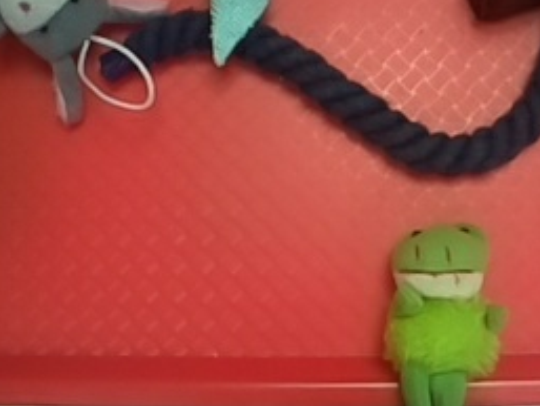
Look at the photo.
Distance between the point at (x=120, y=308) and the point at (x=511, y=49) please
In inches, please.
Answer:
~7.6 inches
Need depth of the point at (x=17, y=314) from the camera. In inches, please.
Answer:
~11.6 inches
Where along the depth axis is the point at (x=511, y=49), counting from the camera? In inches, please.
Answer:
~11.0 inches
